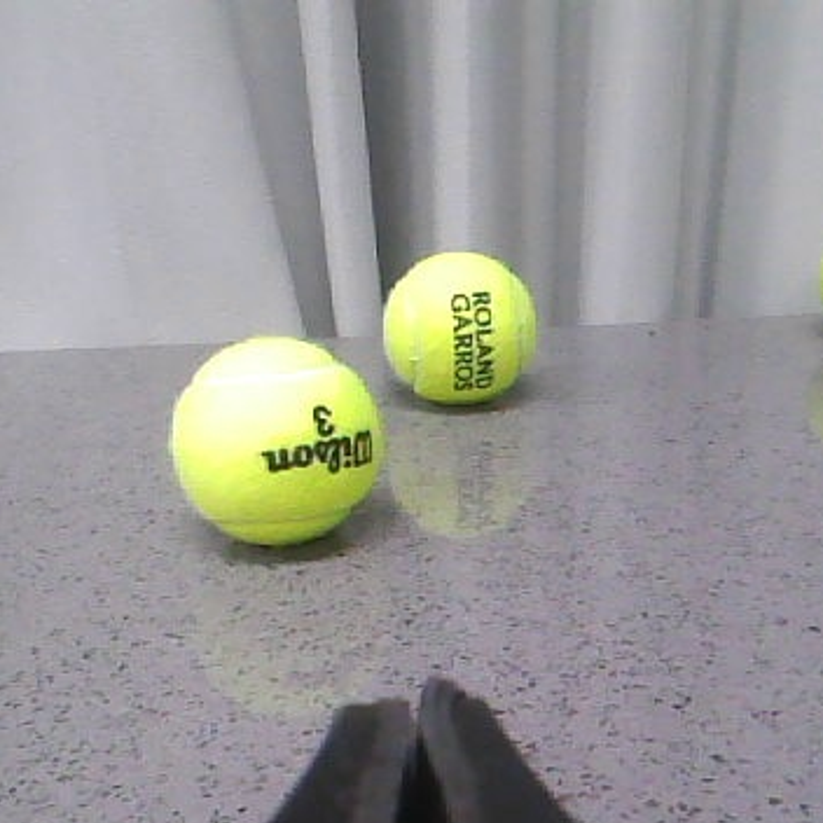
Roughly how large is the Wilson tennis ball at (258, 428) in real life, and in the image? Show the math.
Real size ~ 6.5 cm
Opposite edges: (192, 377), (356, 504)
Size in the image = sqrt((356 - 192)**2 + (504 - 377)**2) = 207 px
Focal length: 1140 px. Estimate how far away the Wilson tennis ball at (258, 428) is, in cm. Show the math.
Depth = focal length * real size / size in the image = 1140 * 6.5 / 207 = 35.8 cm
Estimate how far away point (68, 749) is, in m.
0.277
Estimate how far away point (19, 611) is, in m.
0.346
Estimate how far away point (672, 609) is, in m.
0.330
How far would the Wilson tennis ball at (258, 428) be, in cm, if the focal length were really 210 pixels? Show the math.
Depth = focal length * real size / size in the image = 210 * 6.5 / 207 = 6.6 cm
